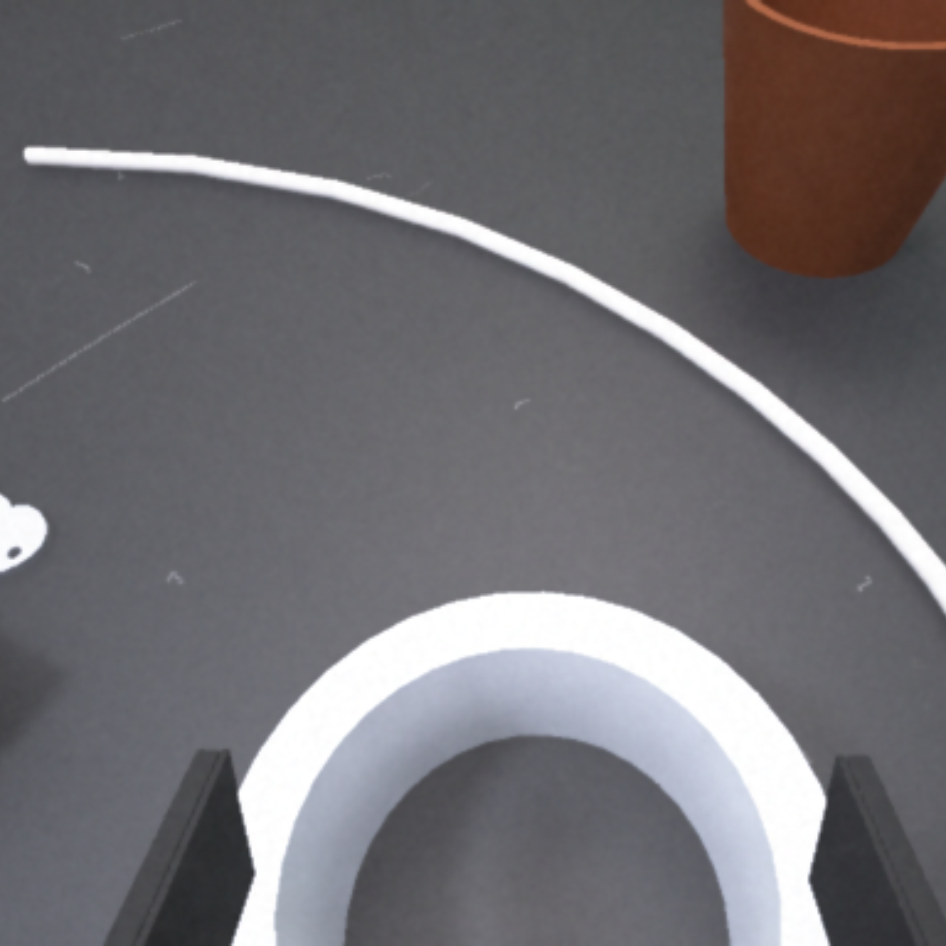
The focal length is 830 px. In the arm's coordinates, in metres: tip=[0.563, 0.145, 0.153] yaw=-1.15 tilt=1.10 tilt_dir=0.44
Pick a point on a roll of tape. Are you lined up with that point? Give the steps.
Roll of tape: at (528, 691)
Going straight down, the gripper lands at: (544, 905)
Offset right in the image ~ -0.002 m
Offset up in the image ~ 0.034 m
Image right, in the arm's axes = (cos(yaw), sin(yaw)) = (cos(-1.15), sin(-1.15)) = (0.408, -0.913)
Image up, in the arm's axes = (-sin(yaw), cos(yaw)) = (0.913, 0.408)
Move = offset right * image right + offset up * image up = -0.002 * (0.408, -0.913) + 0.034 * (0.913, 0.408) = (0.030, 0.016) m
Target = tip + move = (0.563, 0.145) + (0.030, 0.016) = (0.593, 0.161) m
Distance to move = sqrt(0.030**2 + 0.016**2) = 0.034 m
Lined up (within 0.02 m)? 0.034 >= 0.02, so no
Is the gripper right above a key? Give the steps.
Key: at (1, 528)
Going straight down, the gripper lands at: (544, 905)
Offset right in the image ~ -0.143 m
Offset up in the image ~ 0.089 m
Image right, in the arm's axes = (cos(yaw), sin(yaw)) = (cos(-1.15), sin(-1.15)) = (0.408, -0.913)
Image up, in the arm's axes = (-sin(yaw), cos(yaw)) = (0.913, 0.408)
Move = offset right * image right + offset up * image up = -0.143 * (0.408, -0.913) + 0.089 * (0.913, 0.408) = (0.023, 0.167) m
Target = tip + move = (0.563, 0.145) + (0.023, 0.167) = (0.586, 0.312) m
Distance to move = sqrt(0.023**2 + 0.167**2) = 0.169 m
Lined up (within 0.02 m)? 0.169 >= 0.02, so no
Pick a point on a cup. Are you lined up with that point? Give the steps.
Cup: at (856, 119)
Going straight down, the gripper lands at: (544, 905)
Offset right in the image ~ 0.083 m
Offset up in the image ~ 0.174 m
Image right, in the arm's axes = (cos(yaw), sin(yaw)) = (cos(-1.15), sin(-1.15)) = (0.408, -0.913)
Image up, in the arm's axes = (-sin(yaw), cos(yaw)) = (0.913, 0.408)
Move = offset right * image right + offset up * image up = 0.083 * (0.408, -0.913) + 0.174 * (0.913, 0.408) = (0.193, -0.005) m
Target = tip + move = (0.563, 0.145) + (0.193, -0.005) = (0.756, 0.140) m
Distance to move = sqrt(0.193**2 + (-0.005)**2) = 0.193 m
Lined up (within 0.02 m)? 0.193 >= 0.02, so no
